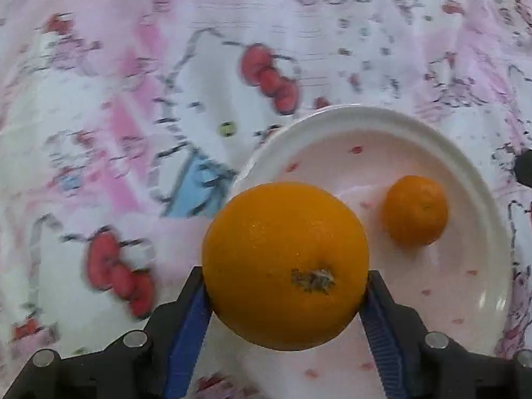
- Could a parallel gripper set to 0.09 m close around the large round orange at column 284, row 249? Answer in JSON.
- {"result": true}
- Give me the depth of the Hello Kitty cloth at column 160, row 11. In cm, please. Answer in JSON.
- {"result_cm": 19.9}
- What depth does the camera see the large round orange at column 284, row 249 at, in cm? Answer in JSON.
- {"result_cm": 9.0}
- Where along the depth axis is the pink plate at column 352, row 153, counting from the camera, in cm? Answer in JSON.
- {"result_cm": 20.8}
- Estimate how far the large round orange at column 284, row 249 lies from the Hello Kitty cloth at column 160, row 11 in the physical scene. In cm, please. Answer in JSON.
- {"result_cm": 20.4}
